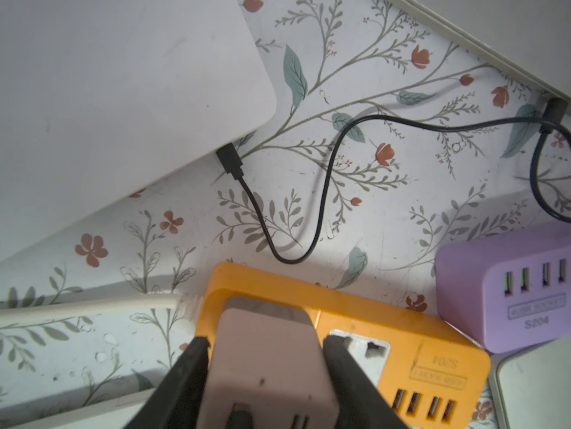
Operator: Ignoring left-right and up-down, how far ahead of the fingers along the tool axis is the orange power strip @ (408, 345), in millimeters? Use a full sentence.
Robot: Along the gripper's pointing direction, the orange power strip @ (408, 345) lies ahead of the fingertips by 18 mm.
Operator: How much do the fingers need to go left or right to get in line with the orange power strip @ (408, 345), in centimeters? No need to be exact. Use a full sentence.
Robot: The TCP must translate sideways to align with the orange power strip @ (408, 345), by 7 cm right.
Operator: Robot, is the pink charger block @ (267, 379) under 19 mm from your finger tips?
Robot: nope
